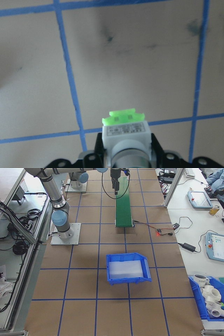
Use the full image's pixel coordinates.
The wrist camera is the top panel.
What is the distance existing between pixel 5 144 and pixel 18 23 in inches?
9.96

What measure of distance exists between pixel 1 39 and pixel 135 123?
10.48 inches

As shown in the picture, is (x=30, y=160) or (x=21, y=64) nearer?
(x=21, y=64)

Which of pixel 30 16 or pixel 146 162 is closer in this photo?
pixel 146 162

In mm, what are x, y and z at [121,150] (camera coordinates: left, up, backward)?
(-6, -53, -126)

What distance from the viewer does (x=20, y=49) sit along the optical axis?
0.277m

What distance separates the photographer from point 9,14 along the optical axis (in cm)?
25.7

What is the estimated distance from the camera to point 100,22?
26.9cm

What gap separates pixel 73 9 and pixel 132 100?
0.644 ft

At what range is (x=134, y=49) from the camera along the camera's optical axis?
0.944 feet

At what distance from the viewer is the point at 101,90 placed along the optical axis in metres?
0.312

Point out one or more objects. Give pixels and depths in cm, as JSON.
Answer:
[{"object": "button", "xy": [126, 135], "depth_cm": 13.1}]

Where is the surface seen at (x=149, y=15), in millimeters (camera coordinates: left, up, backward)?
(-58, 112, -269)

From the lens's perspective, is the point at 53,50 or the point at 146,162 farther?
the point at 53,50

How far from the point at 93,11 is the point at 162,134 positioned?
0.937ft

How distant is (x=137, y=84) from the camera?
0.312 metres

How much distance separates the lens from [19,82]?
29.7 centimetres

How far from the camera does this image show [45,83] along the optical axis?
301 millimetres
